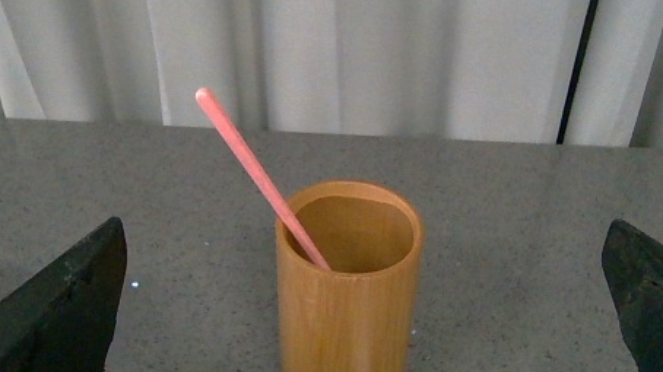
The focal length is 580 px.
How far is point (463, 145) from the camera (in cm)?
62.6
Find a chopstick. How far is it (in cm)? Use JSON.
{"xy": [257, 174], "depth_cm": 30.7}
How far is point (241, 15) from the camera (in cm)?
62.6
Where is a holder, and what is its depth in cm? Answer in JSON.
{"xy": [349, 333], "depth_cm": 30.9}
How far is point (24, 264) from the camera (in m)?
0.483
